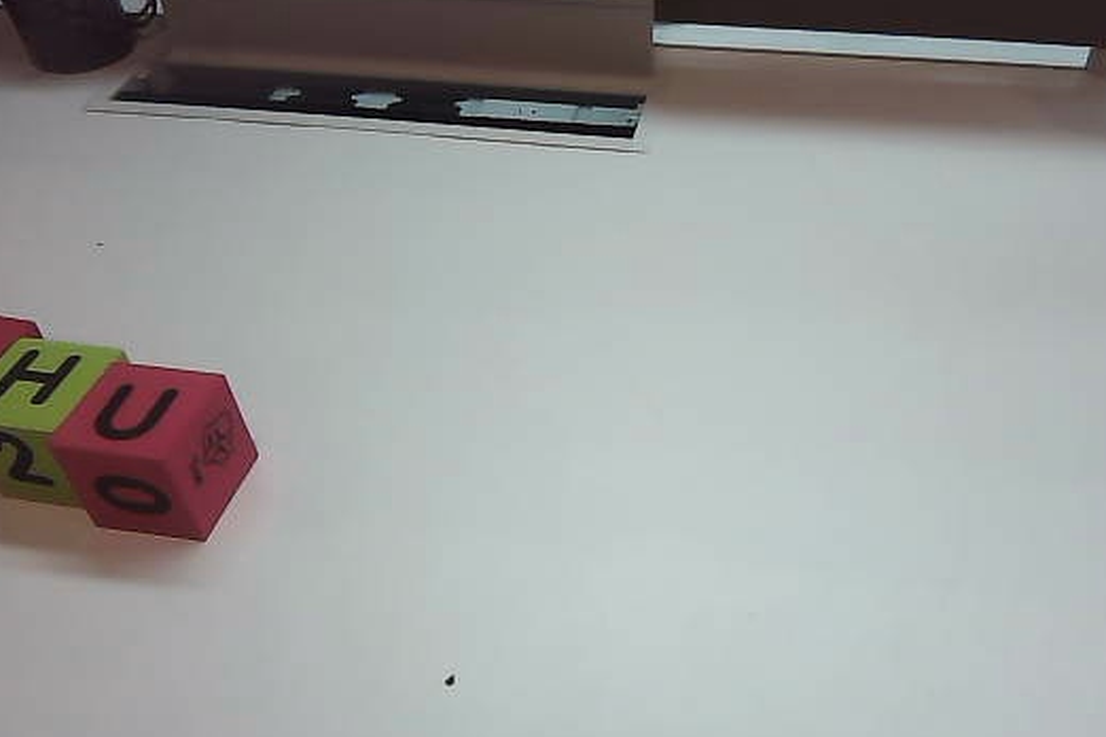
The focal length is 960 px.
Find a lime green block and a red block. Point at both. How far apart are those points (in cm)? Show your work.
Lime green block: at (32, 386), depth ~ 40.1 cm
Red block: at (155, 450), depth ~ 37.5 cm
Offset in the image plane ~ 6.9 cm
Depth offset = 40.1 - 37.5 = 2.6 cm
Distance = sqrt(offset in the image plane**2 + depth offset**2) = sqrt(6.9**2 + 2.6**2) = 7.4 cm
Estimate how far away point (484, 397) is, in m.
0.469
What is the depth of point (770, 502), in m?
0.423
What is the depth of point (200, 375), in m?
0.405
